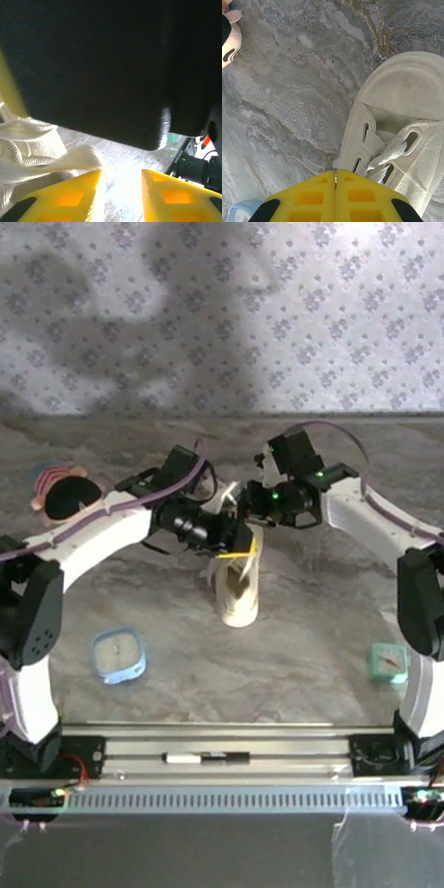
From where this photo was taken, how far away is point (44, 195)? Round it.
7 cm
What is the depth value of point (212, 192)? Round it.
6 cm
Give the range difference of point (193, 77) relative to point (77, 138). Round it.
-20 cm
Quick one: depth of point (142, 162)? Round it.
35 cm
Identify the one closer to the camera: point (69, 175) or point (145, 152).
point (69, 175)
